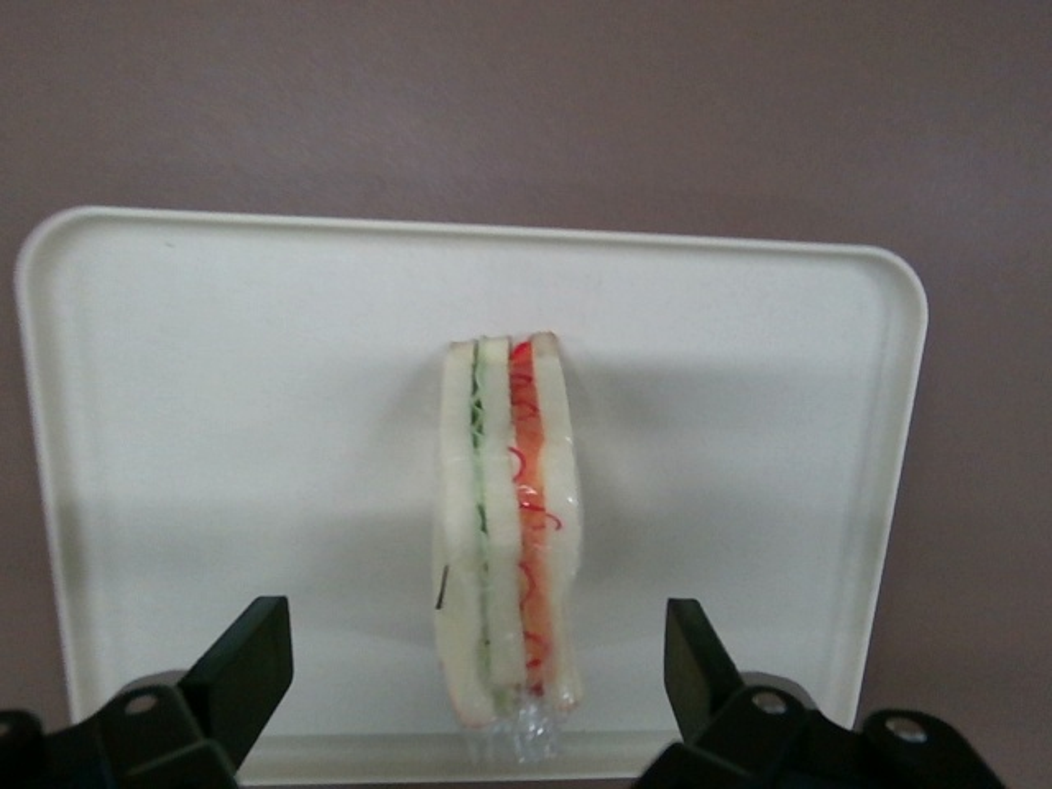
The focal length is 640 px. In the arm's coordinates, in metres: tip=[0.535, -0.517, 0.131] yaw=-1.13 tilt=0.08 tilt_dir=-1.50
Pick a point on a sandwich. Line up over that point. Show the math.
Sandwich: at (507, 543)
Where the gripper would land: (481, 514)
Offset right in the image ≈ 0.009 m
Offset up in the image ≈ -0.007 m
Image right, in the arm's axes = (cos(yaw), sin(yaw)) = (cos(-1.13), sin(-1.13)) = (0.427, -0.904)
Image up, in the arm's axes = (-sin(yaw), cos(yaw)) = (0.904, 0.427)
Move = offset right · image right + offset up · image up = 0.009 · (0.427, -0.904) + (-0.007) · (0.904, 0.427) = (-0.002, -0.011) m
Target = tip + move = (0.535, -0.517) + (-0.002, -0.011) = (0.533, -0.528) m
Distance to move = √((-0.002)² + (-0.011)²) = 0.011 m
Lined up before the move (within 0.02 m)? 0.011 < 0.02, so yes
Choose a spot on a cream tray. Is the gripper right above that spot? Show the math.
Cream tray: at (247, 413)
Where the gripper would land: (481, 514)
Offset right in the image ≈ -0.102 m
Offset up in the image ≈ 0.026 m
Image right, in the arm's axes = (cos(yaw), sin(yaw)) = (cos(-1.13), sin(-1.13)) = (0.427, -0.904)
Image up, in the arm's axes = (-sin(yaw), cos(yaw)) = (0.904, 0.427)
Move = offset right · image right + offset up · image up = -0.102 · (0.427, -0.904) + 0.026 · (0.904, 0.427) = (-0.020, 0.103) m
Target = tip + move = (0.535, -0.517) + (-0.020, 0.103) = (0.515, -0.414) m
Distance to move = √((-0.020)² + 0.103²) = 0.105 m
Lined up (within 0.02 m)? 0.105 ≥ 0.02, so no
